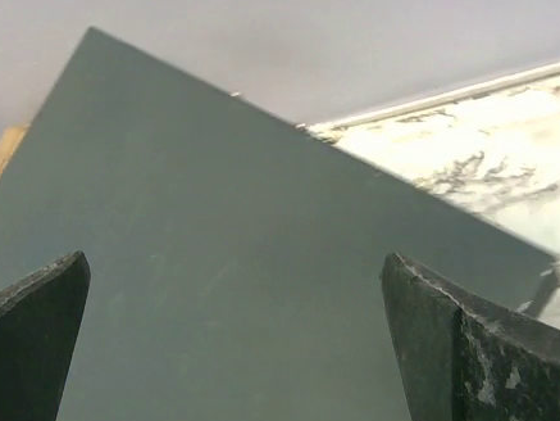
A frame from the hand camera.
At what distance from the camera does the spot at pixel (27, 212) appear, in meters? 0.426 meters
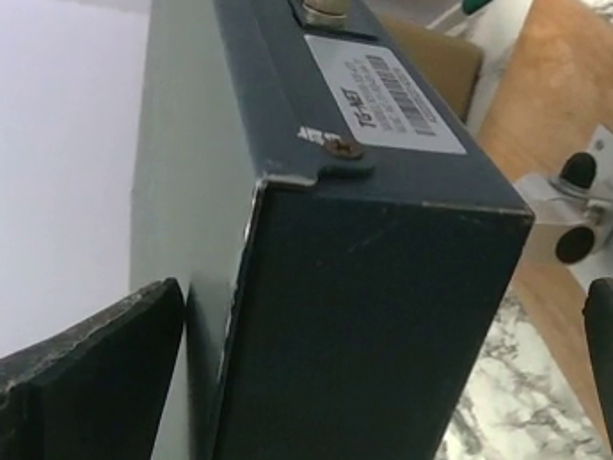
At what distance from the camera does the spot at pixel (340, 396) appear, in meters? 0.114 meters
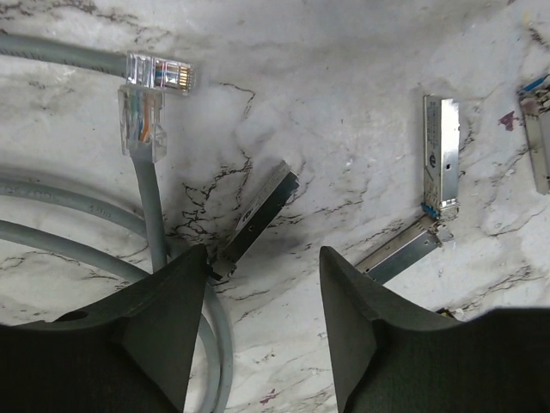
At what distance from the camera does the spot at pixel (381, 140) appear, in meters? 0.148 meters
